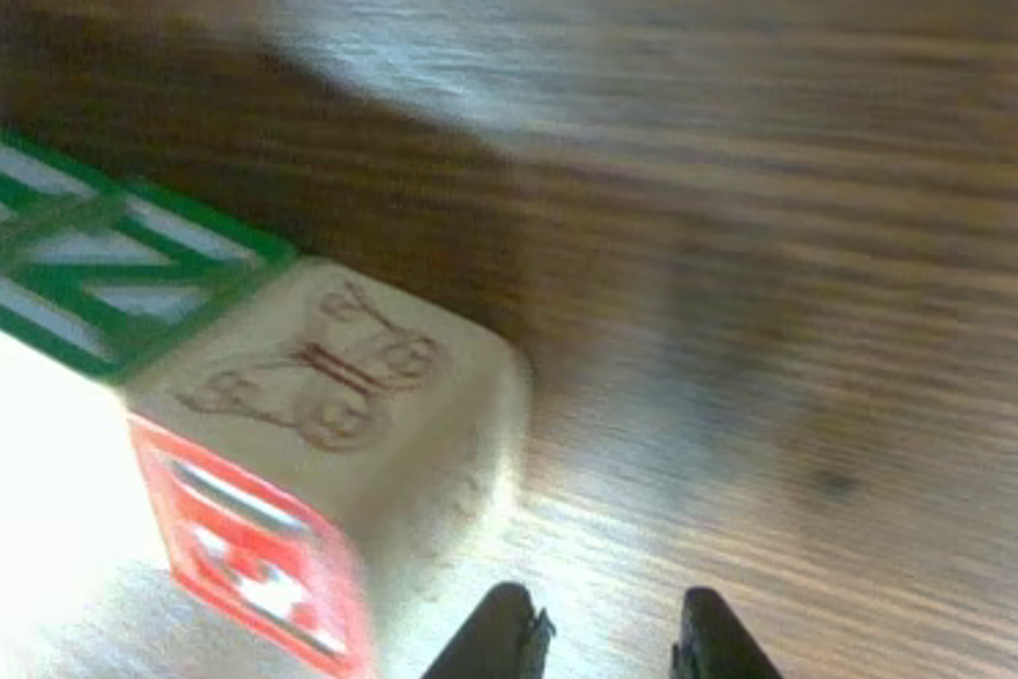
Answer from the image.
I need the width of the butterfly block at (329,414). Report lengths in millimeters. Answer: roughly 40 millimeters
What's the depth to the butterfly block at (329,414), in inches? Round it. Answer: roughly 4 inches
